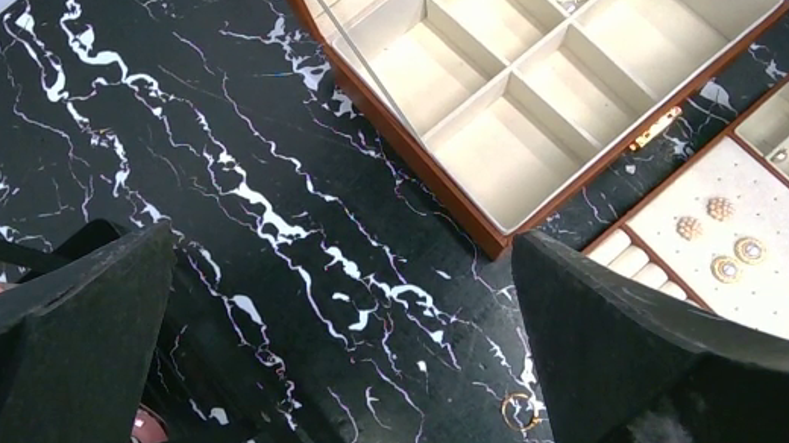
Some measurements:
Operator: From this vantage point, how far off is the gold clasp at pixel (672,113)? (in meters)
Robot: About 0.345 meters from the camera.
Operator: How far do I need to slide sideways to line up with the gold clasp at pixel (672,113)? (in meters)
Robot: Something like 0.190 meters to the right.
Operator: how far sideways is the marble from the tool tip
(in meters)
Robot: Looks like 0.153 meters to the left.
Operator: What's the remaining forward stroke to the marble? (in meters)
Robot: 0.265 meters more.
